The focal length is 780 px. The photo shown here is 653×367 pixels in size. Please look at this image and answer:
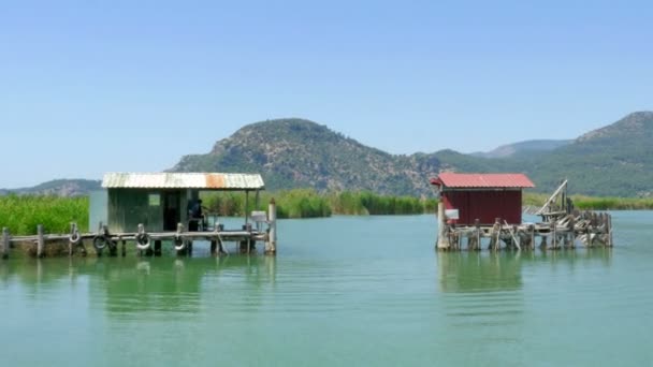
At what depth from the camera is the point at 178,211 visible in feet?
122

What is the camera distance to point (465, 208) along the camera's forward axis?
39156mm

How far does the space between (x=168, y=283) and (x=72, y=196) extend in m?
32.3

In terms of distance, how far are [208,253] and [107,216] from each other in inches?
216

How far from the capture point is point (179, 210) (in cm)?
3706

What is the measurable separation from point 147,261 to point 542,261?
17868 millimetres

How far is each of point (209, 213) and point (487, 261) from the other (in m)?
15.6

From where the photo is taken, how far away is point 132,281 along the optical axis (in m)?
28.0

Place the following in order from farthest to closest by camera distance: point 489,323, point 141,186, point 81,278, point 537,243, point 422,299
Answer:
point 537,243 → point 141,186 → point 81,278 → point 422,299 → point 489,323

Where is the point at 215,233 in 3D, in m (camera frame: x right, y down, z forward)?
(-5.10, 2.29, 35.91)

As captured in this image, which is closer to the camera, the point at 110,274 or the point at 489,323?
the point at 489,323

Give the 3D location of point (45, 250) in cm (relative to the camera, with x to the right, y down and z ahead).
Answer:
(-1264, 302, 3525)

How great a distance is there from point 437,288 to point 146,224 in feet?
51.8

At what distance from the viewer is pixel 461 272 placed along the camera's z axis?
102 feet

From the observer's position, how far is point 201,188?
3638 cm

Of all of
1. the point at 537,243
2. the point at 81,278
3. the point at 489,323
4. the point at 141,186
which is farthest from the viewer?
the point at 537,243

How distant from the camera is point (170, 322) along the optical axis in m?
19.8

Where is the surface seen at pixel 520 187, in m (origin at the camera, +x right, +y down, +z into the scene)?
(9.71, 0.19, 39.22)

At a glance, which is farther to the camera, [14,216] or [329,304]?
[14,216]

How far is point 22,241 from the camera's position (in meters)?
34.5

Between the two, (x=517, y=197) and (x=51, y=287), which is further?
(x=517, y=197)

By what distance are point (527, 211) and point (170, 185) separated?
26.0m

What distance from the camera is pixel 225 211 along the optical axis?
74438 millimetres
